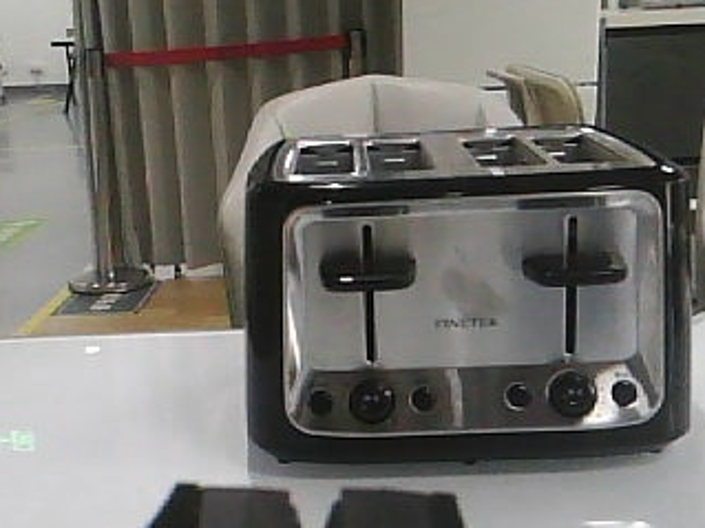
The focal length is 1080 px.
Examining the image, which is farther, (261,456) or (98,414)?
(98,414)

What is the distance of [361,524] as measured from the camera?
4.17 inches

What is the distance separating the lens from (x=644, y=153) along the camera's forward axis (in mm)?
682

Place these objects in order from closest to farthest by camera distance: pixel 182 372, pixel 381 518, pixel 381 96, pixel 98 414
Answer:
1. pixel 381 518
2. pixel 98 414
3. pixel 182 372
4. pixel 381 96

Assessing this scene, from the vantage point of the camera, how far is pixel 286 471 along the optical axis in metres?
0.647

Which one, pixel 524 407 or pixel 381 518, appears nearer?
pixel 381 518

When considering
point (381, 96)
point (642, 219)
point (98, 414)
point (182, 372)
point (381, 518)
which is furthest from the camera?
point (381, 96)

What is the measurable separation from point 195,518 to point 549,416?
21.19 inches

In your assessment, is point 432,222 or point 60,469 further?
point 60,469

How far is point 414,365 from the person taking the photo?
0.628 m

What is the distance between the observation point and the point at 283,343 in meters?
0.622

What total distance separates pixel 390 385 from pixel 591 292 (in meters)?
0.125

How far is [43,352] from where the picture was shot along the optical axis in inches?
35.15

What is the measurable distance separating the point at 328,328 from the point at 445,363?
0.071 meters

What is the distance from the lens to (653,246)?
610 millimetres

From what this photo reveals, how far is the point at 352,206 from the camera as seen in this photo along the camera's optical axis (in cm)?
60.8

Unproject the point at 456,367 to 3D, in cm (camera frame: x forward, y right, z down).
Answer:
(62.9, 6.0, 6.0)

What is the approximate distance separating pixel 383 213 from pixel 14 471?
0.282 meters

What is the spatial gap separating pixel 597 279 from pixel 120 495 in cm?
29.9

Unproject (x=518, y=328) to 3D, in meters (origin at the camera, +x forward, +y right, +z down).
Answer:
(0.624, 0.095, 0.037)

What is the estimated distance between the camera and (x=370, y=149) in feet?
2.532

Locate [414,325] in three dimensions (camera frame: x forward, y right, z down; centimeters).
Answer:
(62.2, 3.6, 3.6)

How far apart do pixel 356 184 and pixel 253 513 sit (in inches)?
20.08
